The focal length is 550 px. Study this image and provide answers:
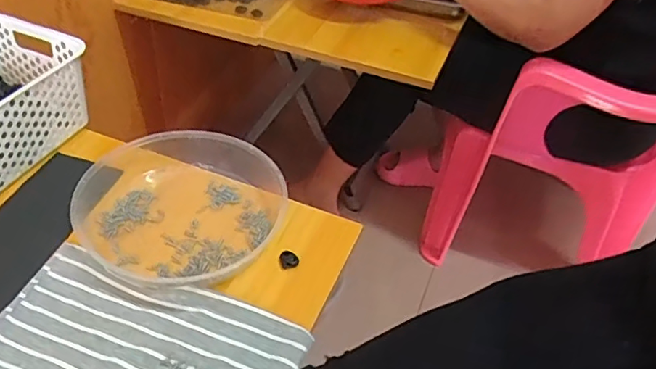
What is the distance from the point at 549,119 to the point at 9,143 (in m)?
0.83

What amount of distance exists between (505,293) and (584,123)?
66.7 cm

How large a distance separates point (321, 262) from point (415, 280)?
2.236 ft

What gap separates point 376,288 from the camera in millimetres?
1228

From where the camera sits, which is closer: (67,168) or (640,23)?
(67,168)

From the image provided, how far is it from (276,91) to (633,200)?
1.00m

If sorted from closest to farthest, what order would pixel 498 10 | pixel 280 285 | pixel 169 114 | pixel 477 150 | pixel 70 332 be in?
1. pixel 70 332
2. pixel 280 285
3. pixel 498 10
4. pixel 477 150
5. pixel 169 114

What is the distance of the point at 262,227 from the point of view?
24.17 inches

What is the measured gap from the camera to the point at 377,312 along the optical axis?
47.22 inches

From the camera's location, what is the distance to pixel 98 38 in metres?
0.99

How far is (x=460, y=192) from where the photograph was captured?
1201mm

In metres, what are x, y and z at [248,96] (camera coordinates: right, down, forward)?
(-0.254, -0.275, 1.741)

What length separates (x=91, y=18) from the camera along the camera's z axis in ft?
3.17

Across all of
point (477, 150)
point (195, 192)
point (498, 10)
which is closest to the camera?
point (195, 192)

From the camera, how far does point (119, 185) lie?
65.1cm

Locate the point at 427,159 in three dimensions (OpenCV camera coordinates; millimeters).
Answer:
(248, -63, 1454)

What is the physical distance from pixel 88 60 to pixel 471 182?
78.7 centimetres

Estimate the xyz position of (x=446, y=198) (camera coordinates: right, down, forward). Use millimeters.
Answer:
(251, 33, 1230)

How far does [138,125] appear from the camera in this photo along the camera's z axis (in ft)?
3.91

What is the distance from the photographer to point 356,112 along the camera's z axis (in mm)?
1246

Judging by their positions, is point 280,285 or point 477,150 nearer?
point 280,285

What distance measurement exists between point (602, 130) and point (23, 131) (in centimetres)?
88.9

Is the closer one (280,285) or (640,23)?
(280,285)
